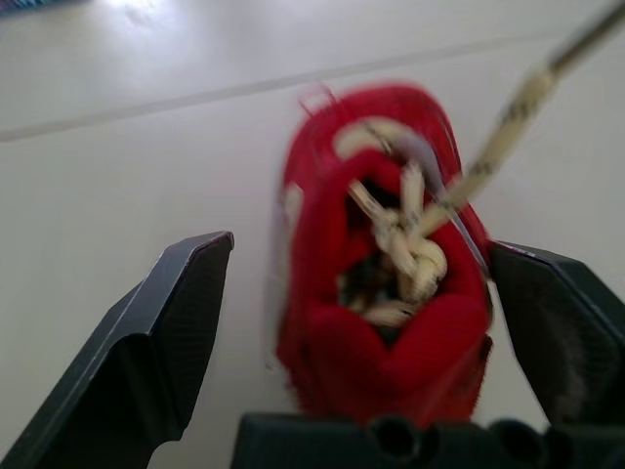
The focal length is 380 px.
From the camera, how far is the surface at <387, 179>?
~10.1 centimeters.
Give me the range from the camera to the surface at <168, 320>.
~6.4 centimeters.
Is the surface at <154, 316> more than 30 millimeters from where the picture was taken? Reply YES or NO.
YES.
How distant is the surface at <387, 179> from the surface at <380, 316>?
~3.6 centimeters.
